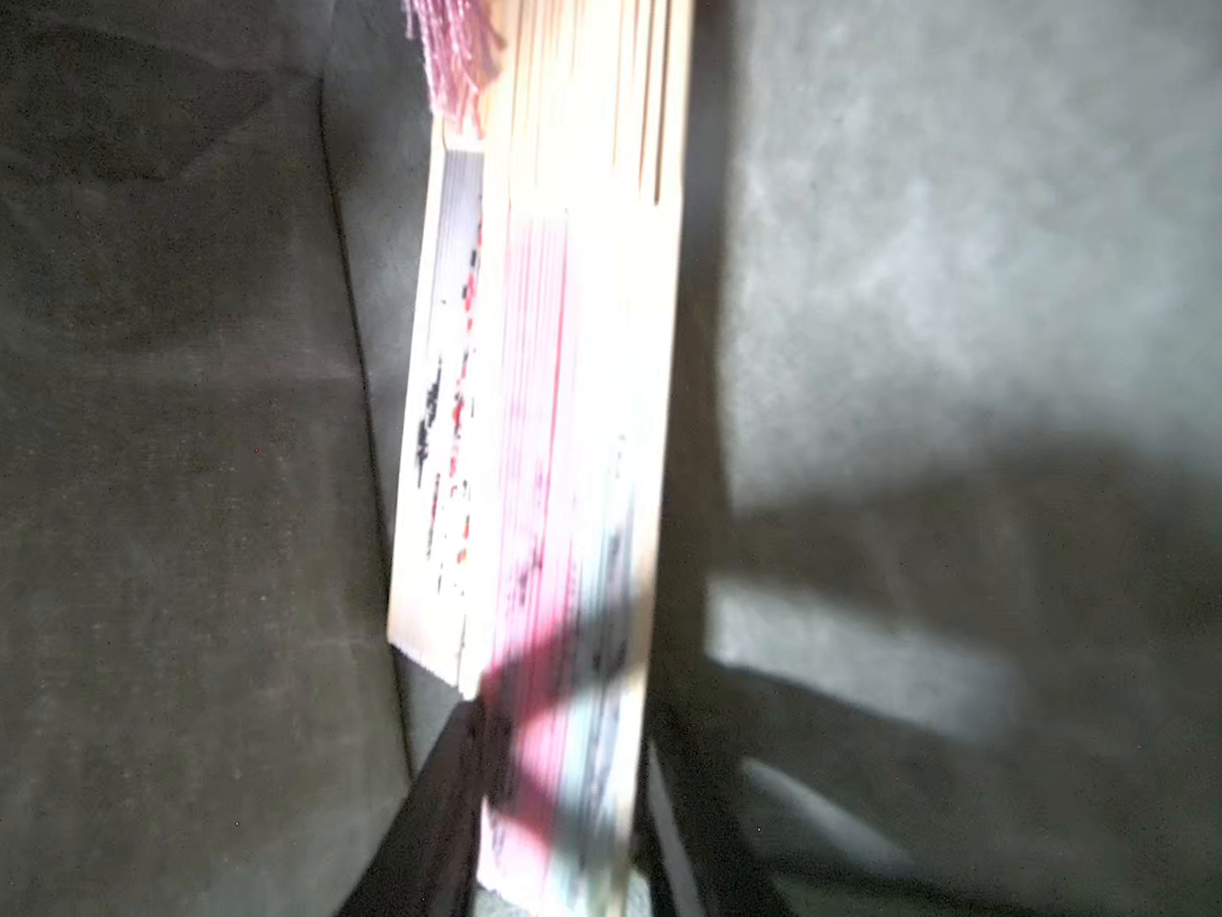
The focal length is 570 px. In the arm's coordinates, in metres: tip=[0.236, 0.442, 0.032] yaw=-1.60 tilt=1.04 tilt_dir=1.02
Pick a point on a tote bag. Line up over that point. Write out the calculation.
Tote bag: pixel (21, 432)
Going straight down, the gripper lands at: (562, 731)
Gap right in the image ≈ -0.077 m
Gap up in the image ≈ 0.045 m
Image right, in the arm's axes = (cos(yaw), sin(yaw)) = (cos(-1.60), sin(-1.60)) = (-0.029, -1.000)
Image up, in the arm's axes = (-sin(yaw), cos(yaw)) = (1.000, -0.029)
Move = gap right * image right + gap up * image up = -0.077 * (-0.029, -1.000) + 0.045 * (1.000, -0.029) = (0.047, 0.076) m
Target = tip + move = (0.236, 0.442) + (0.047, 0.076) = (0.283, 0.518) m
Length of the move = sqrt(0.047^2 + 0.076^2) = 0.089 m
Lined up to begin with (within 0.02 m)? 0.089 >= 0.02, so no
